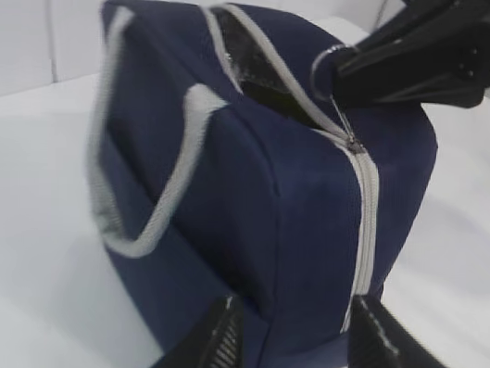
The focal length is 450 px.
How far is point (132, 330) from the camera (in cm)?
35.7
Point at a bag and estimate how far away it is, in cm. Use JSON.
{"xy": [233, 185], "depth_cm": 21.1}
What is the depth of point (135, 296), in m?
0.34
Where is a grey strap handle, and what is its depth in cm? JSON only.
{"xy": [200, 102], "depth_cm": 20.7}
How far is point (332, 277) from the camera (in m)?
0.23
